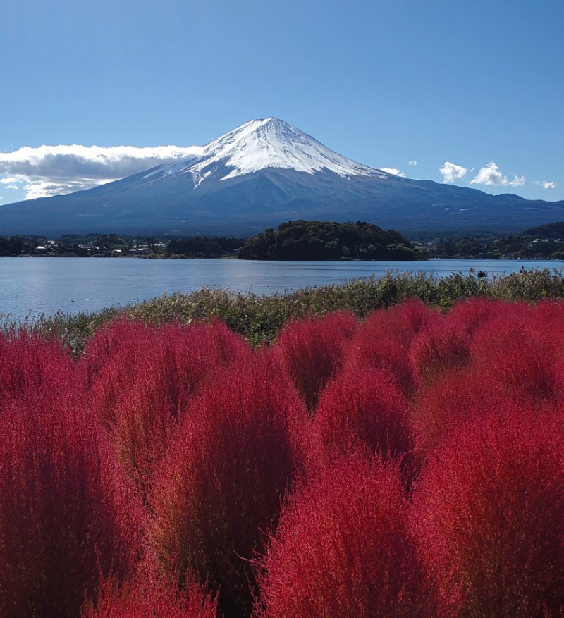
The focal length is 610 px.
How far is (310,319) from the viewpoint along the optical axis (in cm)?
1062

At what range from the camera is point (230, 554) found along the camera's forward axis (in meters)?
4.34

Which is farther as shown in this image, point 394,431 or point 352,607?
point 394,431

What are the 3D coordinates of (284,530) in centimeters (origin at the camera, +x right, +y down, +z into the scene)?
(1, 123, 338)

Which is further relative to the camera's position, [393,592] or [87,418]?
[87,418]

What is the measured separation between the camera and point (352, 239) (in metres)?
78.4

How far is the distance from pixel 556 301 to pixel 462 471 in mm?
17615

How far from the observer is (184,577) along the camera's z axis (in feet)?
14.2

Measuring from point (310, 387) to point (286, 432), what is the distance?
4.06 m

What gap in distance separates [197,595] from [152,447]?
266cm

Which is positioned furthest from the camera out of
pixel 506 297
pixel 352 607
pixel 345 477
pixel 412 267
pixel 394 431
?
pixel 412 267

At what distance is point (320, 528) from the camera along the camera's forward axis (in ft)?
10.2

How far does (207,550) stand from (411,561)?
190cm

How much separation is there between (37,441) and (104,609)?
1.33m

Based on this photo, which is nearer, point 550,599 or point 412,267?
point 550,599

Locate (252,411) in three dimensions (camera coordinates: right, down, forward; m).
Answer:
(-0.24, 0.83, 4.96)

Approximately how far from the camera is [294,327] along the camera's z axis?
10.0 metres

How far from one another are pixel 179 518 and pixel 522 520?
7.63 ft

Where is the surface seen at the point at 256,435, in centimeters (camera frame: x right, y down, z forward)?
(-20, 99, 479)

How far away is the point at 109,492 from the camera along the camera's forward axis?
13.1 ft

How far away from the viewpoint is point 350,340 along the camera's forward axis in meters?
11.7

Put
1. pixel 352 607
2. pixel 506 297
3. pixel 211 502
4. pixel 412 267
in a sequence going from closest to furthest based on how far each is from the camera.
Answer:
1. pixel 352 607
2. pixel 211 502
3. pixel 506 297
4. pixel 412 267

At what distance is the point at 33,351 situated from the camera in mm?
7086
